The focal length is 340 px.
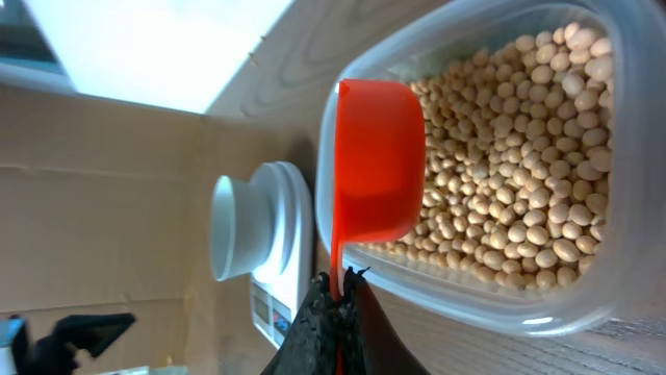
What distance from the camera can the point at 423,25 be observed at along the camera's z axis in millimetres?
146

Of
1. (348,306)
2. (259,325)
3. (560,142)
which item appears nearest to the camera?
(348,306)

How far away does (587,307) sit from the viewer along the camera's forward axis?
8.8 cm

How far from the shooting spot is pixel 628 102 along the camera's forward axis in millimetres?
83

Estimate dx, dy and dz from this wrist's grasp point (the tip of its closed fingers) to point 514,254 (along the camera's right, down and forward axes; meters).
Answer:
(0.067, -0.010, 0.026)

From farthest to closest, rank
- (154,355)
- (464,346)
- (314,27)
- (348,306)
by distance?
(154,355) > (314,27) > (464,346) > (348,306)

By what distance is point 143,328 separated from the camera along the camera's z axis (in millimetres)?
1029

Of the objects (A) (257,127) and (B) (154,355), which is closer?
(A) (257,127)

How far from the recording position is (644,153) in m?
0.08

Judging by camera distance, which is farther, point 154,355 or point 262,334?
point 154,355

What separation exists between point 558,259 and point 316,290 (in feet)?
0.27

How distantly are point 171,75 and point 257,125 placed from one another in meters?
0.36

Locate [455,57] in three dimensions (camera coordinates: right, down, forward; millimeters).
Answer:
(56, -57, 149)

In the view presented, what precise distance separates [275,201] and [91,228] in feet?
2.89

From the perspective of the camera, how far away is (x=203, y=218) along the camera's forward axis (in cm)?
95.9

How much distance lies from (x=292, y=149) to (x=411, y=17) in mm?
227

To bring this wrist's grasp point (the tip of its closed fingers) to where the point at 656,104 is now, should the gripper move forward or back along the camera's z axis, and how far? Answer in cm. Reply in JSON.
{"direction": "back", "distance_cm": 1.7}

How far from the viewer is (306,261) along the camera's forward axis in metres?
0.35

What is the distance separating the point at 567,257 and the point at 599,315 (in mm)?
25

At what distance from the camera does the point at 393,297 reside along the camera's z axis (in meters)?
0.25

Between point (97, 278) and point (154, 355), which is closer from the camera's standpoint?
point (97, 278)

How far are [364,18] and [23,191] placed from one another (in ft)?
3.46

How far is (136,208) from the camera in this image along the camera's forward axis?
103.3cm

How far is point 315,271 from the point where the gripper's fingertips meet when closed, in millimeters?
269

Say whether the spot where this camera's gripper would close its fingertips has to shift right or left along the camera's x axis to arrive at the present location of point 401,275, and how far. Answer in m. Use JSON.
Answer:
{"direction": "right", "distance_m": 0.033}

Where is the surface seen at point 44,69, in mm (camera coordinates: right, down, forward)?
(-780, -317, 913)

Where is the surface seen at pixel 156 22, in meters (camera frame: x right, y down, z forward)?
(-0.289, -0.272, 0.559)
